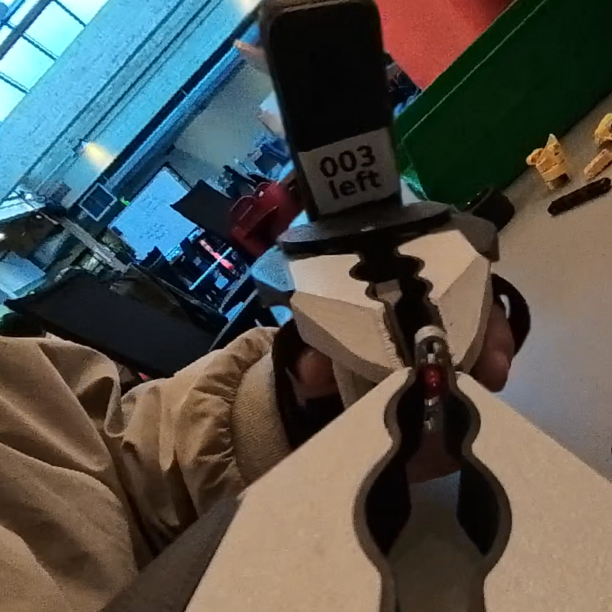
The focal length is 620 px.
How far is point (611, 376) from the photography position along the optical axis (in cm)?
27.5

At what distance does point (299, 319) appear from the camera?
203 mm

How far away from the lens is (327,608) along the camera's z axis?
72mm

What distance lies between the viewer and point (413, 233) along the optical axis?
0.828 feet

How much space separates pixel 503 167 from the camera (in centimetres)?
63.3

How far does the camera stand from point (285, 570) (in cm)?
8.0

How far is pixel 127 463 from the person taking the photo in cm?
44.5
